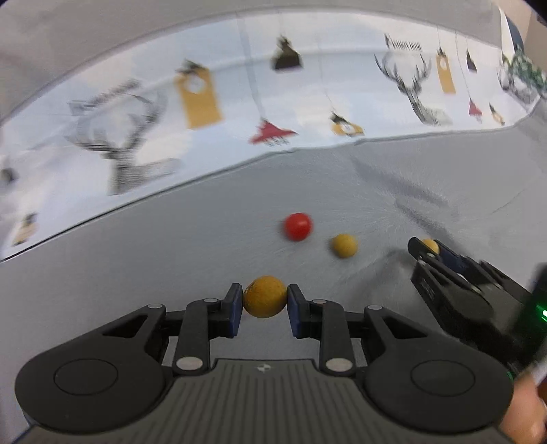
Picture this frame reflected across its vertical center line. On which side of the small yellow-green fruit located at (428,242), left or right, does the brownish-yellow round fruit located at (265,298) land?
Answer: Right.
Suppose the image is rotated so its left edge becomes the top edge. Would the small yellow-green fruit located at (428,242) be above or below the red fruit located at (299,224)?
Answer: Below.
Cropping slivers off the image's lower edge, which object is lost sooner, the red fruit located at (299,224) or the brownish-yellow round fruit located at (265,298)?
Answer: The brownish-yellow round fruit.
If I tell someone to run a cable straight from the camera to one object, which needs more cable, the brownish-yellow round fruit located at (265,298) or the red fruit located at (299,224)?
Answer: The red fruit.
